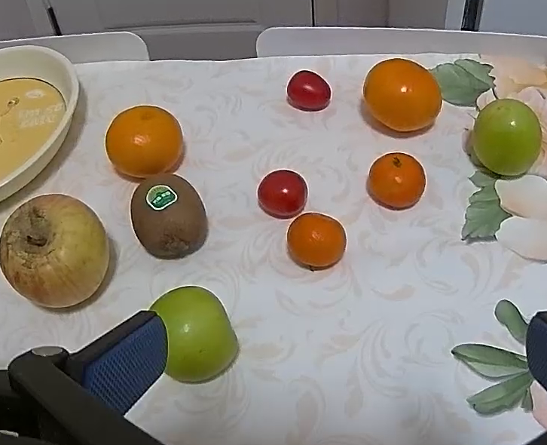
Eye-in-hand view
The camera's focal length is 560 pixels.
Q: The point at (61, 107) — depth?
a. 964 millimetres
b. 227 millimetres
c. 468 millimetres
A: c.
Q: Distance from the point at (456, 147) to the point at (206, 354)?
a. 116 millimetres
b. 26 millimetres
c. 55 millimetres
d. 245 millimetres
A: d.
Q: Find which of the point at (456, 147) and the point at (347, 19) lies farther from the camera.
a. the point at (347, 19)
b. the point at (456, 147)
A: a.
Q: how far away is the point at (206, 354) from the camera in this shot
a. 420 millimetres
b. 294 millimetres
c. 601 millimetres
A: b.
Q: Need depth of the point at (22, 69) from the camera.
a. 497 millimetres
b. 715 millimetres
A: a.
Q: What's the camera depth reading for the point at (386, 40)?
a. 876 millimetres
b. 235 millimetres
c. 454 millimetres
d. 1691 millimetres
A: c.
